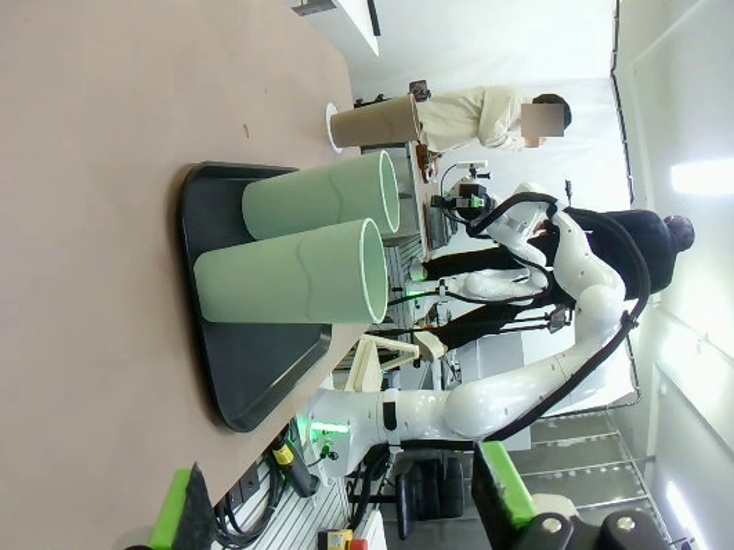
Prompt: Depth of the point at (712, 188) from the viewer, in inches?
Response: 112.4 in.

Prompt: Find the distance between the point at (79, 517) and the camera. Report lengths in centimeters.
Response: 24.5 cm.

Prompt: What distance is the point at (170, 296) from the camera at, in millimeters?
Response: 384 mm.

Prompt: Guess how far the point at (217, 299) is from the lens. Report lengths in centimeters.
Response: 40.2 cm.

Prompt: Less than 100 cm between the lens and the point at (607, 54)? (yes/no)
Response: No.

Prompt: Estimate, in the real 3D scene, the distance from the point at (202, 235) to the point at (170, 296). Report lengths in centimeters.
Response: 7.0 cm.

